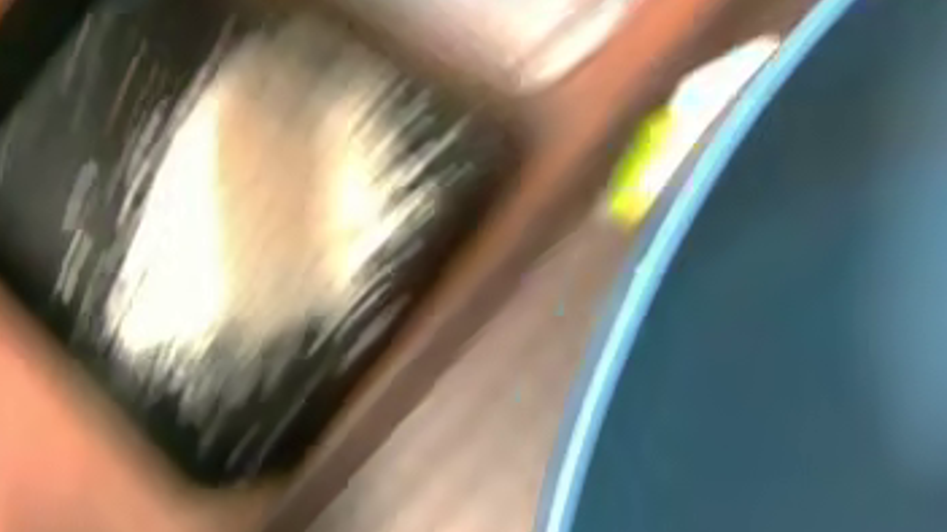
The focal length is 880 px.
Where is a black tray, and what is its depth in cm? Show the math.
Pixel: (211, 182)
Opposite edges: (65, 346), (327, 6)
Apparent size = sqrt((327 - 65)^2 + (346 - 6)^2) = 429 px
True size ≈ 20.4 cm
Distance = focal length * true size / apparent size = 880 * 20.4 / 429 = 41.8 cm
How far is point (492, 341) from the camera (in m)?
0.354
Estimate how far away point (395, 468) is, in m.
0.352
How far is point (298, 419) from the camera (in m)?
0.369
